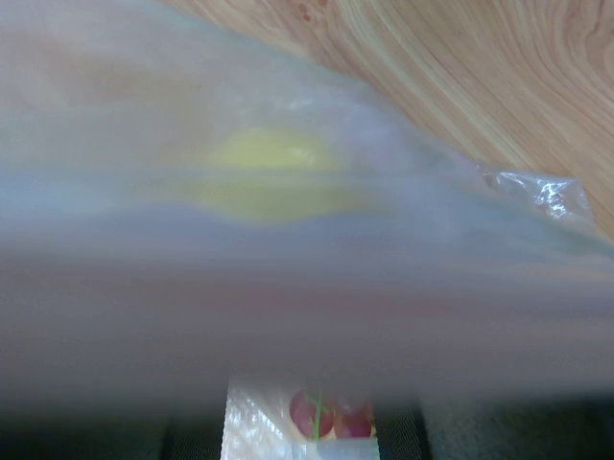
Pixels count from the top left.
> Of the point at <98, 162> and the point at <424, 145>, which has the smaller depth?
Looking at the point at <98, 162> and the point at <424, 145>, what sits nearer the lens is the point at <424, 145>.
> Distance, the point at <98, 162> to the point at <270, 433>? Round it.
The distance separating the point at <98, 162> and the point at <270, 433> is roughly 20 cm.
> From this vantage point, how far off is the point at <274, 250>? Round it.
The z-distance from the camera to the point at <274, 250> is 21 cm.
